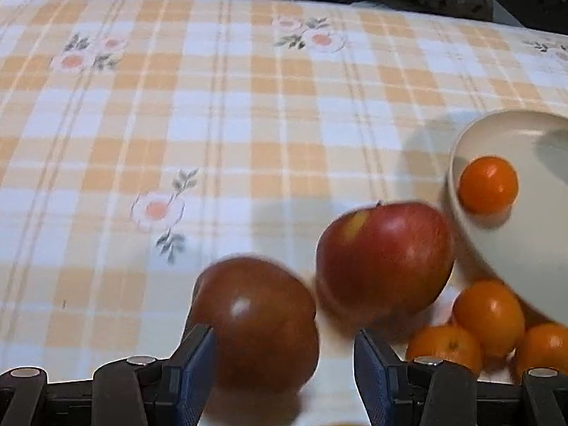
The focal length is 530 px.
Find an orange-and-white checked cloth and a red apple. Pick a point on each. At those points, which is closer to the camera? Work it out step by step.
Orange-and-white checked cloth: at (37, 204), depth ≈ 29.4 cm
Red apple: at (385, 258), depth ≈ 23.4 cm
Comparison: 23.4 < 29.4
Closer: red apple
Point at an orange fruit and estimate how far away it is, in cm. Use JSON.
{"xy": [487, 306], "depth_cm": 24.3}
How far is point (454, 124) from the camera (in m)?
0.382
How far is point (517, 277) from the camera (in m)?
0.289
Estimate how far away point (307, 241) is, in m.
0.298
